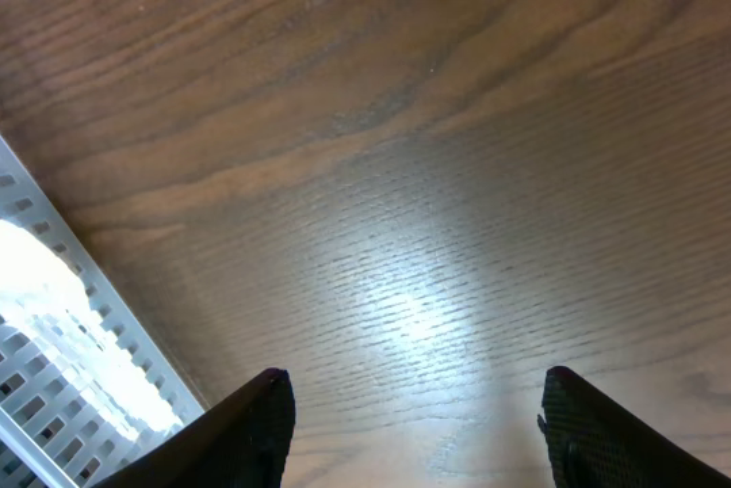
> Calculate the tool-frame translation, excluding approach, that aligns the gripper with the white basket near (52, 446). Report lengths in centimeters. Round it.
Left 16 centimeters, down 9 centimeters.
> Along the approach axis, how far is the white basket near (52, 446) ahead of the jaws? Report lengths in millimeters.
Roughly 67 millimeters.
